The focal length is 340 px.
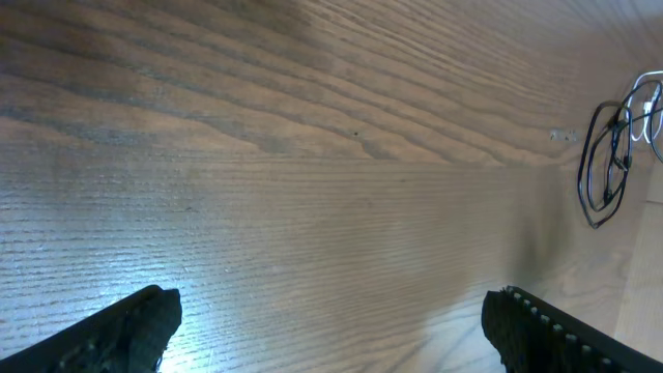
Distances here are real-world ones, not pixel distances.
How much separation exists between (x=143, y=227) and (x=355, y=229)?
145mm

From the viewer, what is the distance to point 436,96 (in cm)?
28.6

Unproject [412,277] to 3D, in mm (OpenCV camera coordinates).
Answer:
(73, 83, 311)

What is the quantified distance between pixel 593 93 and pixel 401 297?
0.429 m

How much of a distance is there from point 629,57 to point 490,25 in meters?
0.406

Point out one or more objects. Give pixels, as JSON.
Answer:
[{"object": "black cable", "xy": [586, 165]}]

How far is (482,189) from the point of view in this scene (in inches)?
13.87

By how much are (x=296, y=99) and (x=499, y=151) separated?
9.88 inches

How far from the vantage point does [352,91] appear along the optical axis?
0.235 meters

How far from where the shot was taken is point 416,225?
301mm

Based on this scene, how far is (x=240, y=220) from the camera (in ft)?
0.669

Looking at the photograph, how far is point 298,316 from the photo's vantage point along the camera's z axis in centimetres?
24.2

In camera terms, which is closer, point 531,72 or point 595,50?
point 531,72

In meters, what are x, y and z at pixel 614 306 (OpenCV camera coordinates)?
(0.649, 0.275, 0.769)

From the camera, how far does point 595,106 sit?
49.2 centimetres

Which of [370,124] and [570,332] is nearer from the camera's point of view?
[570,332]

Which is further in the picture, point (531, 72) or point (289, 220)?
point (531, 72)

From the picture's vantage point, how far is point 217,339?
20.9cm
